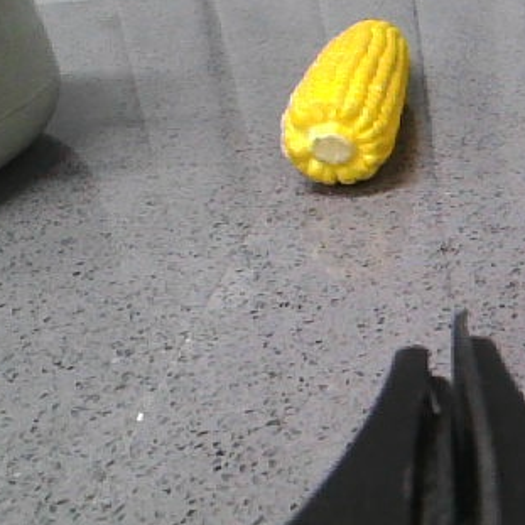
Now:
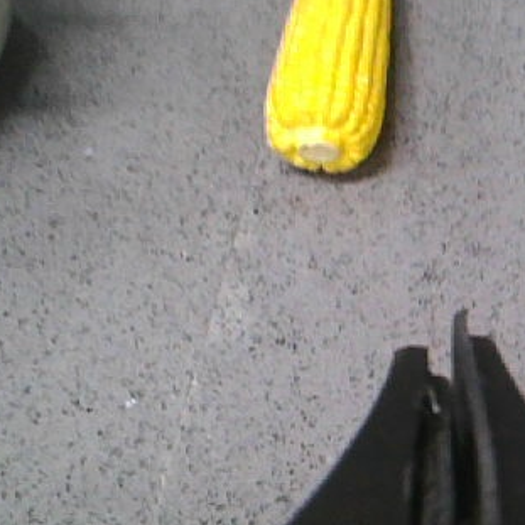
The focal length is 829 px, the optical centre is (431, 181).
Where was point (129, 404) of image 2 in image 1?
[115, 360]
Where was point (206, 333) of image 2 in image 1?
[207, 304]
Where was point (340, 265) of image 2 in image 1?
[351, 248]
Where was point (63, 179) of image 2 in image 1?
[82, 215]
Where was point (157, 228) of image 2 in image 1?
[168, 238]
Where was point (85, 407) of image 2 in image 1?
[66, 366]
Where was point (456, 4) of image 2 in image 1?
[472, 86]
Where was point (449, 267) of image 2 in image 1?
[466, 242]
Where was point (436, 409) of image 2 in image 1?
on the gripper
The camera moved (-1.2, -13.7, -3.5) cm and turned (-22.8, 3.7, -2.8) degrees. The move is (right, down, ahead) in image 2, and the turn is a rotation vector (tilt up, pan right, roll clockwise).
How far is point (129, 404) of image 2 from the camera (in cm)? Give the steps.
Match in image 1: (115, 360)
Lens distortion: small
Corrected for the turn = (115, 360) rotated by (22.8, -3.7, 2.8) degrees = (52, 8)
Disparity in y = 8 - 404 = -396 px
Pixels from centre = 8 - 181 = -173 px
Depth = (focal length × move down - pixels from centre × move ahead) / disparity = (829 × (-13.7) - (-173) × (-3.5)) / (-396) = (-11357.3 - 605.5) / (-396) = -11962.8 / (-396) = 30.2 cm
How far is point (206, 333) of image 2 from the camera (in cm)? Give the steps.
Match in image 1: (207, 304)
Lens distortion: small
Corrected for the turn = (207, 304) rotated by (22.8, -3.7, 2.8) degrees = (144, -45)
Disparity in y = -45 - 333 = -378 px
Pixels from centre = -45 - 181 = -226 px
Depth = (focal length × move down - pixels from centre × move ahead) / disparity = (829 × (-13.7) - (-226) × (-3.5)) / (-378) = (-11357.3 - 791) / (-378) = -12148.3 / (-378) = 32.1 cm
